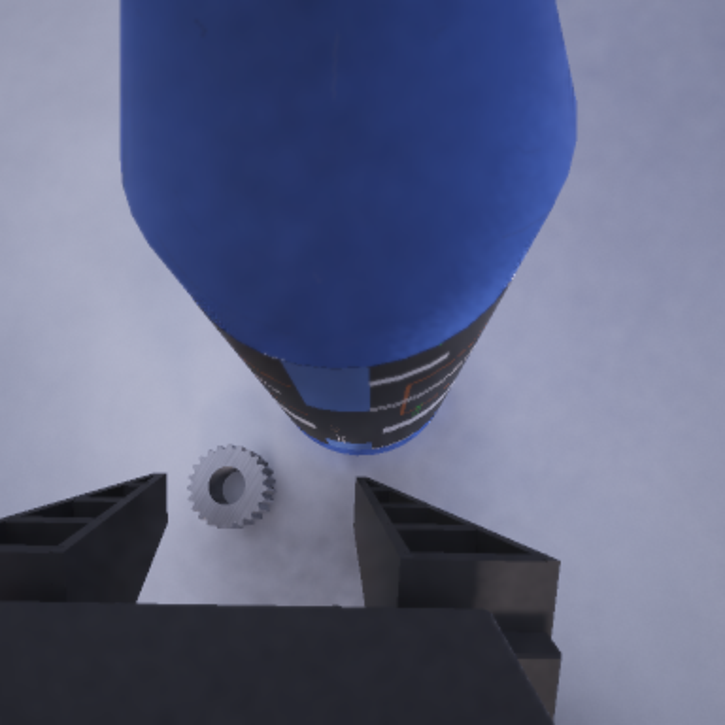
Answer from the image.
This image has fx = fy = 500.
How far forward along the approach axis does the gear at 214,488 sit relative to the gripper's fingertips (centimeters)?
approx. 1.9 centimeters
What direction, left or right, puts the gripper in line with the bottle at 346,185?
right
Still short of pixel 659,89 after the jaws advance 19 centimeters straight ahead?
no
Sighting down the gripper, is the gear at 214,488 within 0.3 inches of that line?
no
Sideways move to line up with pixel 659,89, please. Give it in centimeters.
right 15.9 centimeters
